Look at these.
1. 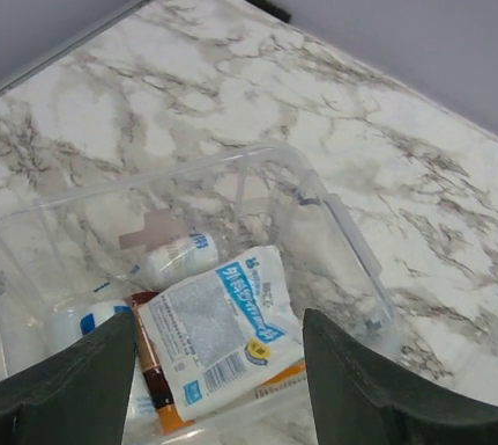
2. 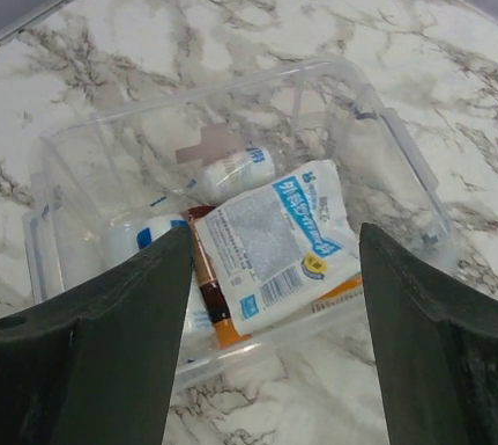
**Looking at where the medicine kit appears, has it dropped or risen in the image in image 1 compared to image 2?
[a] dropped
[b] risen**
[a]

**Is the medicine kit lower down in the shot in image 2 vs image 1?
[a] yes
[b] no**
[b]

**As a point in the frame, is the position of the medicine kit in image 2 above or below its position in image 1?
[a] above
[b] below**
[a]

